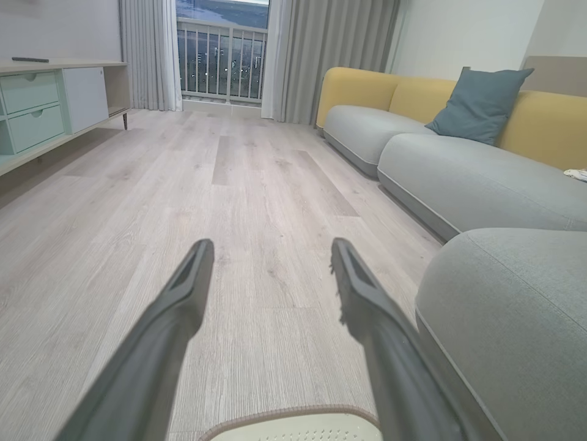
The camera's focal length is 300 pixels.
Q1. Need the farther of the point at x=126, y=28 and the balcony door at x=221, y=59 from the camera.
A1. That's the balcony door at x=221, y=59.

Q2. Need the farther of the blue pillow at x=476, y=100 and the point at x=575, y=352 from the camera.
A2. That's the blue pillow at x=476, y=100.

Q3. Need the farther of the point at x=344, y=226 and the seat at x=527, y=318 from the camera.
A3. That's the point at x=344, y=226.

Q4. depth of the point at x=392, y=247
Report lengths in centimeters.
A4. The point at x=392, y=247 sits about 123.0 cm away.

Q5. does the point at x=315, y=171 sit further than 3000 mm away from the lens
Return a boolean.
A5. False

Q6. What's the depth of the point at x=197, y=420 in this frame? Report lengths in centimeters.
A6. The point at x=197, y=420 sits about 54.9 cm away.

